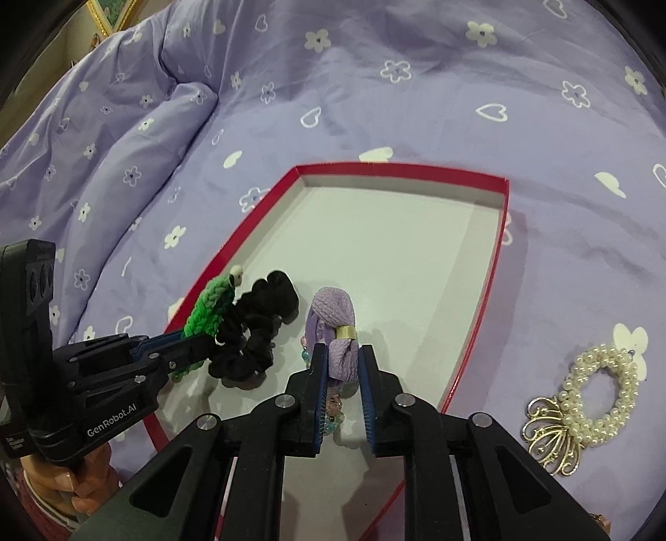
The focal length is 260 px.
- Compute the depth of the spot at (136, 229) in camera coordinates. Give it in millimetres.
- The depth is 396 millimetres.
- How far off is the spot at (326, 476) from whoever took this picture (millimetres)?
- It's about 111 millimetres away.
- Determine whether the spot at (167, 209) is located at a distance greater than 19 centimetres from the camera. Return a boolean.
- True
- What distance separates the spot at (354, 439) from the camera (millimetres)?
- Roughly 119 millimetres from the viewpoint.
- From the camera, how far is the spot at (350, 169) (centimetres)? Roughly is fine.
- That's 22 centimetres.
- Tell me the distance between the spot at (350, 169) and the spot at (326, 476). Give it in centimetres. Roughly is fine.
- It comes to 24 centimetres.
